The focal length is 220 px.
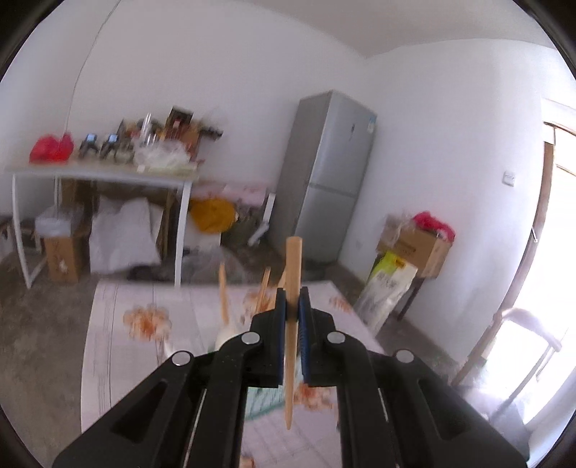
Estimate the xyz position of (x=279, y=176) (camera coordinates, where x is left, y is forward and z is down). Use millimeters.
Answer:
(92, 2270, -695)

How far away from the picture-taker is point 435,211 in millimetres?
1406

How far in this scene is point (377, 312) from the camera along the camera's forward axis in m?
1.246

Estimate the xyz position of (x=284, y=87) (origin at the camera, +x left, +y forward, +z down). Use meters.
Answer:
(0.042, 1.914, -1.629)

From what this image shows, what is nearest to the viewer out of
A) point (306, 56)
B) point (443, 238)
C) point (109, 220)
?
point (109, 220)

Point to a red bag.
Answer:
(50, 149)

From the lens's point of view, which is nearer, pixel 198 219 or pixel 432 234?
pixel 432 234

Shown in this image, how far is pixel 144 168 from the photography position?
0.758m

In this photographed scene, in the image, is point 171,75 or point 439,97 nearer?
point 439,97

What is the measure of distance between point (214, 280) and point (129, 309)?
0.974 metres

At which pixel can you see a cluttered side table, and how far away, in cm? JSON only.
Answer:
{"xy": [104, 172], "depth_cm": 66.4}

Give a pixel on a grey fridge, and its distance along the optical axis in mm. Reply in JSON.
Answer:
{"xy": [324, 176], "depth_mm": 1850}

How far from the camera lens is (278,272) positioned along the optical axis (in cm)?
180.5

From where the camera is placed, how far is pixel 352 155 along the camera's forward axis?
6.156 feet

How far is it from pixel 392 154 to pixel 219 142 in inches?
64.73

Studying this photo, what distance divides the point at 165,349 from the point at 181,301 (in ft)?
0.509

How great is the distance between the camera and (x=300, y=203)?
1903mm

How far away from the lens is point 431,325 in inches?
52.04

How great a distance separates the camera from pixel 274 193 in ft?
7.566

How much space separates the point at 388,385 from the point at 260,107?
2.353 metres
